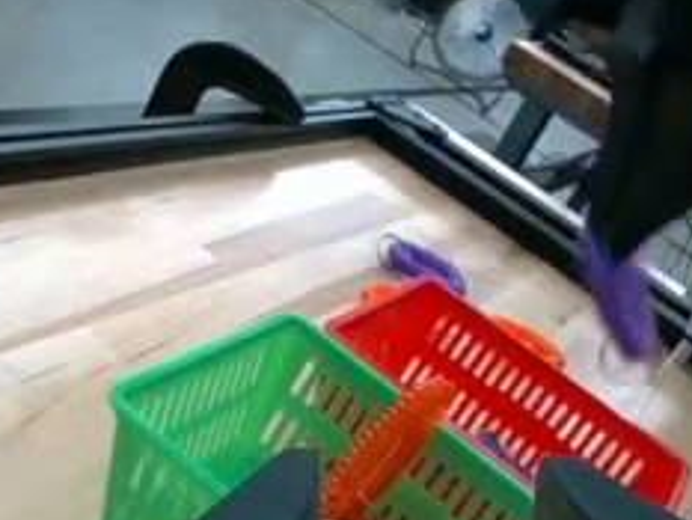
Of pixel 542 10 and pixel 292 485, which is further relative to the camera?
pixel 542 10

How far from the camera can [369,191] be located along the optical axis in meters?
0.72

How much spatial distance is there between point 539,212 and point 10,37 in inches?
92.42

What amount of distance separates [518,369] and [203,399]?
0.18m

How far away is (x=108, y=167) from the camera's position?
53.9cm

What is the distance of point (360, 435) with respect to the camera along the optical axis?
361mm

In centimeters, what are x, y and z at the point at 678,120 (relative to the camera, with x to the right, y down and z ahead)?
(11.9, -4.9, 34.5)

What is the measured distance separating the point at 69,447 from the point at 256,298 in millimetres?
171

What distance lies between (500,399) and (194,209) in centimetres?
20.7

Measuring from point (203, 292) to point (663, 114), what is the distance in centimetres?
23.1

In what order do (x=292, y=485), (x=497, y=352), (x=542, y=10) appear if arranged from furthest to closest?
1. (x=497, y=352)
2. (x=542, y=10)
3. (x=292, y=485)

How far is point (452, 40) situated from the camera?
367.8 centimetres

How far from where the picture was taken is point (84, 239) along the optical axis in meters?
0.46

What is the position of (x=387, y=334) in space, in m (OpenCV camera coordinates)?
(0.019, 0.034, 0.434)

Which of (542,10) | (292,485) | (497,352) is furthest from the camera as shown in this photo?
(497,352)

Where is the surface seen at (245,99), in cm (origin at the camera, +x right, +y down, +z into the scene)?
(-7.4, -11.7, 72.4)

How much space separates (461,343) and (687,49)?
0.17 meters

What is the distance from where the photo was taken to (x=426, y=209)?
29.31 inches

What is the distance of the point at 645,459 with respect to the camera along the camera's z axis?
1.397 feet

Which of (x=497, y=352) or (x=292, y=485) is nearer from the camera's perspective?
(x=292, y=485)

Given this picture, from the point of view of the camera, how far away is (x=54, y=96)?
8.468 ft

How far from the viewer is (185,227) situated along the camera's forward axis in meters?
0.52
